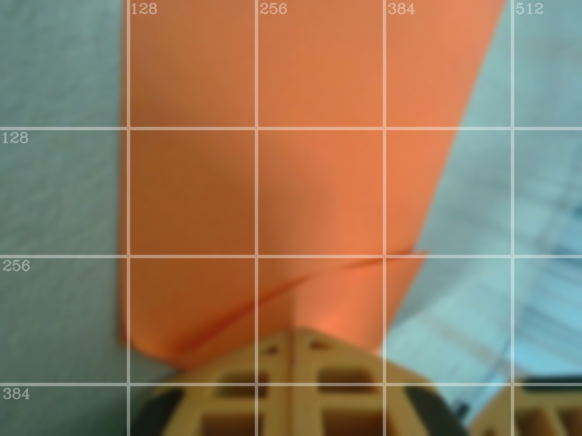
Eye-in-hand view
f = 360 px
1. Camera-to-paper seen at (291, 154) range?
Around 69 millimetres
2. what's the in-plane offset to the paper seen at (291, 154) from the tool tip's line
Right: 0 millimetres / up: 52 millimetres
